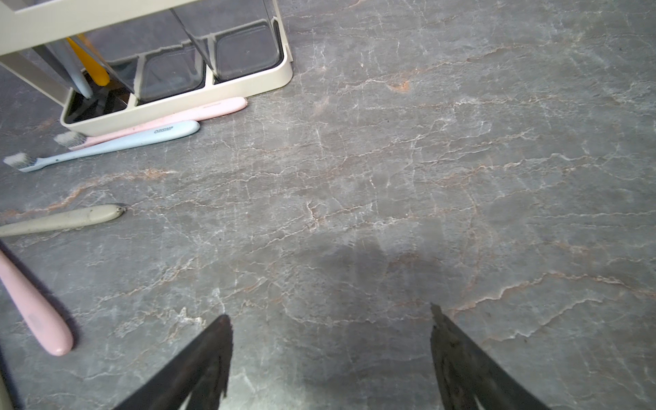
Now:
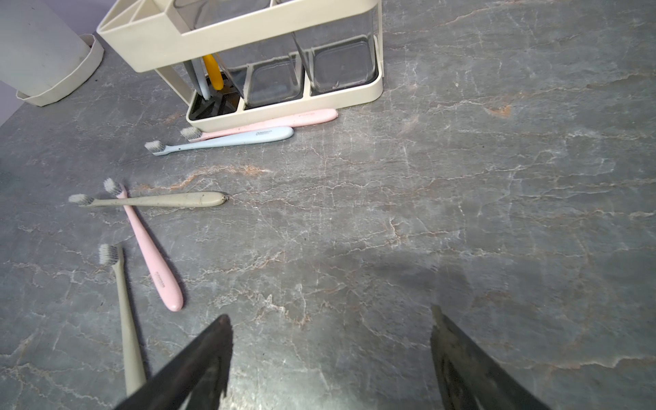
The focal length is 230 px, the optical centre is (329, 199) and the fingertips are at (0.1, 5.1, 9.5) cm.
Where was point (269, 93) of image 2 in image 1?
[166, 85]
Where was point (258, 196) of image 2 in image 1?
[163, 201]
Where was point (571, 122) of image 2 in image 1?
[457, 92]
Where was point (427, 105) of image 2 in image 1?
[336, 86]
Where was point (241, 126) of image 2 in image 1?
[136, 125]
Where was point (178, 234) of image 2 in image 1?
[62, 262]
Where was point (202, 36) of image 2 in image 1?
[49, 15]
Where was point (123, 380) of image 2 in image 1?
out of view
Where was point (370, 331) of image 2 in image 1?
[294, 319]
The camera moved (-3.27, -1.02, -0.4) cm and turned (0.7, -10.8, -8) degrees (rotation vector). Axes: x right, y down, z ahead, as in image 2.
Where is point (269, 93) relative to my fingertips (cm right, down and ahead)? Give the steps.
Same point in image 1: (166, 85)
Lens distortion: small
Without the rotation = (166, 85) rotated by (-0.7, 10.8, 8) degrees = (239, 83)
Disparity in x = 239 - 269 = -30 px
Pixels from centre = 239 - 329 = -90 px
Depth = (focal length * move right - pixels from centre * move ahead) / disparity = (230 * (-3.27) - (-90) * (-0.4)) / (-30) = (-752.1 - 36) / (-30) = -788.1 / (-30) = 26.3 cm
Right of the camera ≈ -6.9 cm
Down from the camera ≈ -11.3 cm
From the fingertips = (right, down, depth) - fingertips = (-6.9, -11.3, 26.3) - (0.1, 5.1, 9.5) = (-7.0, -16.4, 16.8) cm
If I closed now, would that point be between the fingertips? no
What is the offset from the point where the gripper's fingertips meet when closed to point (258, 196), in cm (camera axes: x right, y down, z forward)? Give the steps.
Same point in image 1: (163, 201)
Lens distortion: small
Without the rotation = (163, 201) rotated by (-0.7, 10.8, 8) degrees = (223, 186)
Disparity in x = 223 - 258 = -35 px
Pixels from centre = 223 - 329 = -106 px
Depth = (focal length * move right - pixels from centre * move ahead) / disparity = (230 * (-3.27) - (-106) * (-0.4)) / (-35) = (-752.1 - 42.4) / (-35) = -794.5 / (-35) = 22.7 cm
Right of the camera = (x - centre x) * depth / focal length = (258 - 329) * 22.7 / 230 = -7.0 cm
Down from the camera = (y - centre y) * depth / focal length = (196 - 199) * 22.7 / 230 = -0.3 cm
From the fingertips = (right, down, depth) - fingertips = (-7.0, -0.3, 22.7) - (0.1, 5.1, 9.5) = (-7.1, -5.4, 13.2) cm
If I closed now, would that point be between the fingertips? no
